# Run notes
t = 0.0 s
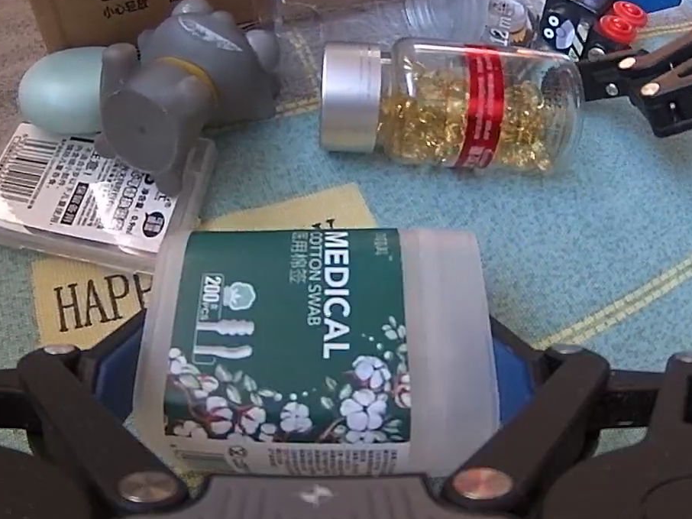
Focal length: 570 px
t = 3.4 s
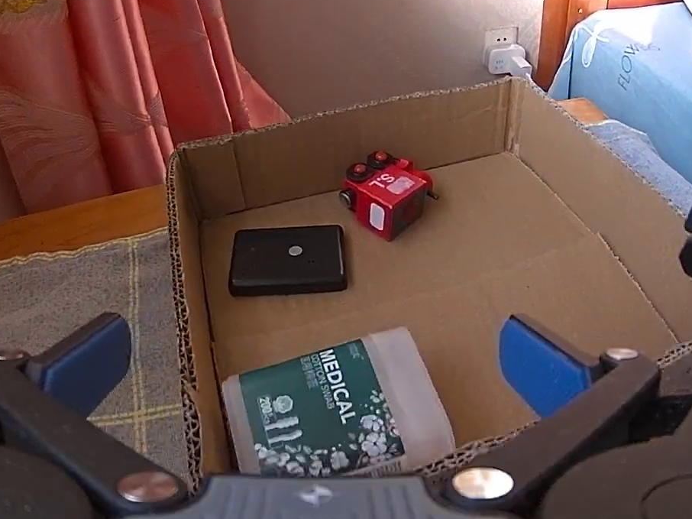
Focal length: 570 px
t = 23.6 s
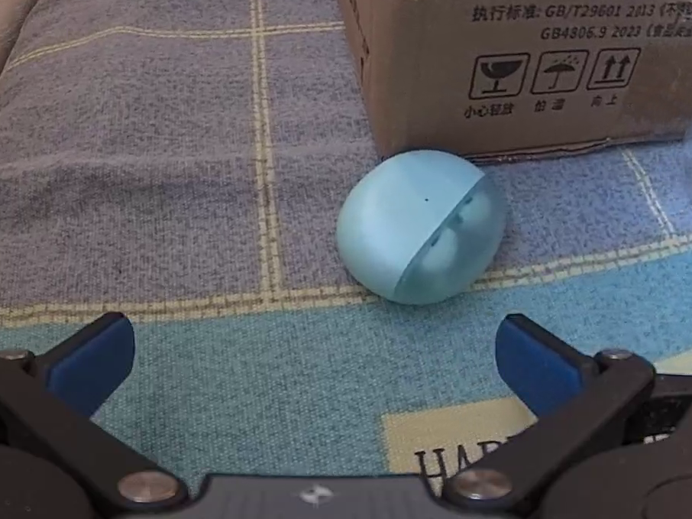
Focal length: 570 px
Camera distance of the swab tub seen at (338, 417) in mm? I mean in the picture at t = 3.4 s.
approx. 209 mm
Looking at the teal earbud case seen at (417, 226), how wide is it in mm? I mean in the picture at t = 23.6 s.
approx. 50 mm
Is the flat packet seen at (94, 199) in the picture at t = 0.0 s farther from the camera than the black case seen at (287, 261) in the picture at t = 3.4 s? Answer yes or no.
no
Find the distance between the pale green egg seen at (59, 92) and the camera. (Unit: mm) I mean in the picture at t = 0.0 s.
approx. 189 mm
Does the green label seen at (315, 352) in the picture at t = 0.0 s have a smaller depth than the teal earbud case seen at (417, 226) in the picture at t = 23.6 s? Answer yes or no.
yes
